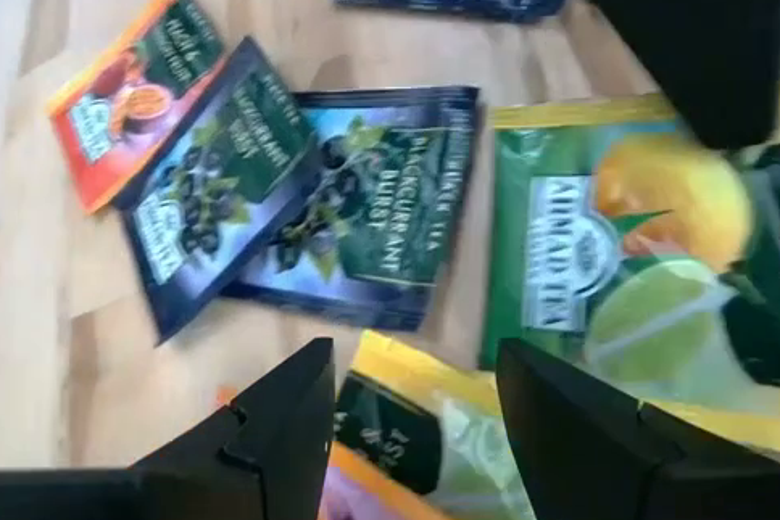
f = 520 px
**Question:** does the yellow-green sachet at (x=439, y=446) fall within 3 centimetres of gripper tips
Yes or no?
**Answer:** Yes.

